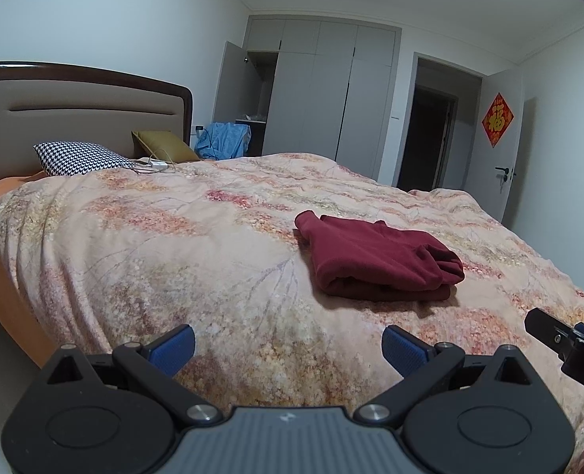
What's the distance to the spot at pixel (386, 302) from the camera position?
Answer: 14.5 in
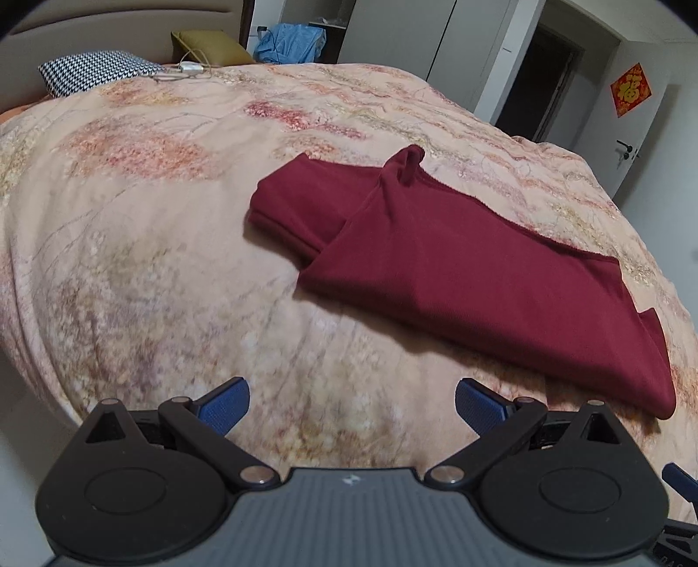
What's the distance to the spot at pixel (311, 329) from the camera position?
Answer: 7.8 in
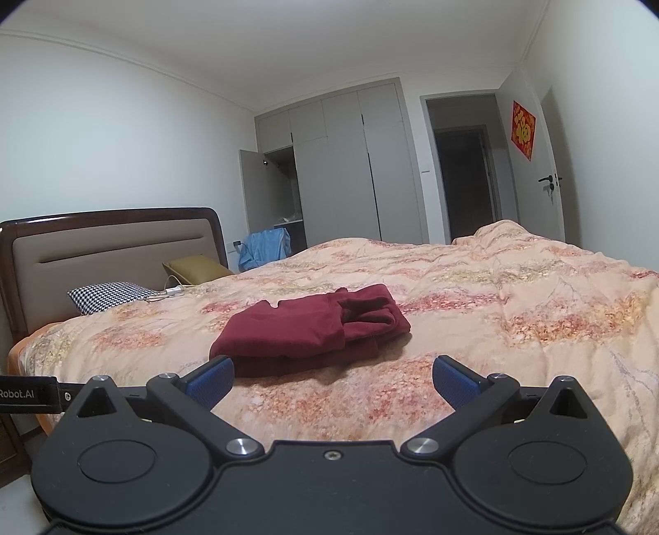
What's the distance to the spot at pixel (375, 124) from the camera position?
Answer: 114.6 in
